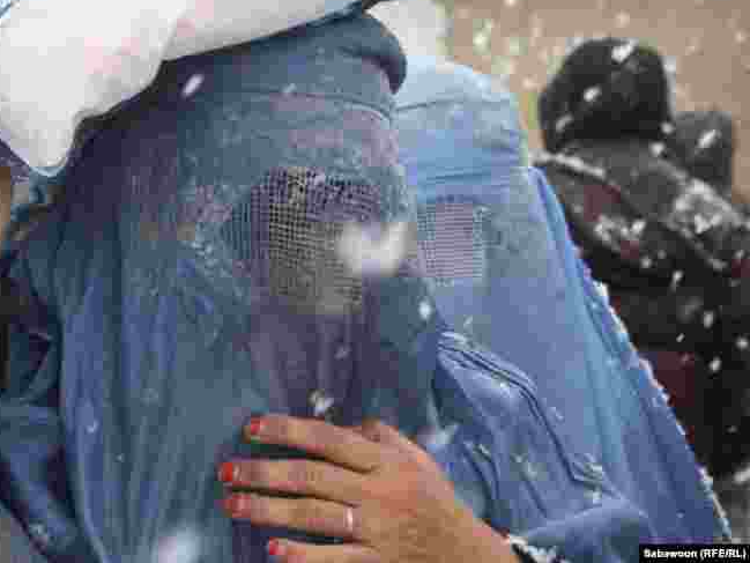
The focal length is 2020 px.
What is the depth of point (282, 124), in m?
1.739
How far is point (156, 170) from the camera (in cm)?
176.7
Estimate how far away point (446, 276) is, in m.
2.355
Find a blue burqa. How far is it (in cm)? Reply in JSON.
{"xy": [539, 295], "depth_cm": 236.9}
